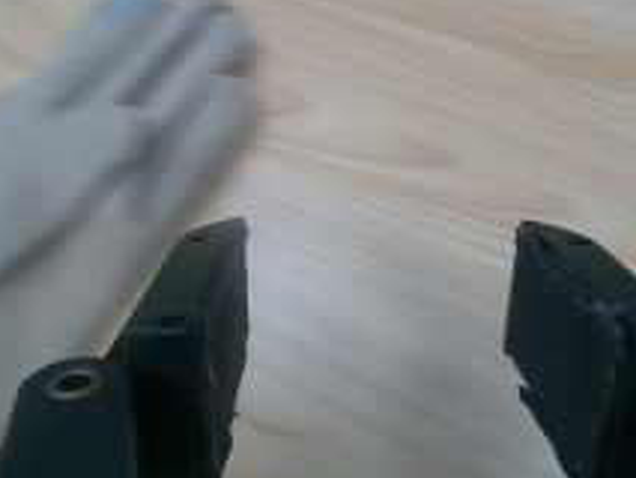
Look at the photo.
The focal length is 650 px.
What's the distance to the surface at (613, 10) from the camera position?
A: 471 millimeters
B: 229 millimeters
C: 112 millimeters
B
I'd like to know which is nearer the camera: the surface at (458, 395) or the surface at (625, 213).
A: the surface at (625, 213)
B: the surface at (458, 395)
B
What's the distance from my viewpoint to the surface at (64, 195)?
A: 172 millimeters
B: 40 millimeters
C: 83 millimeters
A
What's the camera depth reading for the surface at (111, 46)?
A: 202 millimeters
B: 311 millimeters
A
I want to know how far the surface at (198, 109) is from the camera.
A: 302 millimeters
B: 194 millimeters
B
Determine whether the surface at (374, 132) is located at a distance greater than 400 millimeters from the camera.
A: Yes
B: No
B
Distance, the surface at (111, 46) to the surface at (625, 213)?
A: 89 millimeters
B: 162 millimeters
B
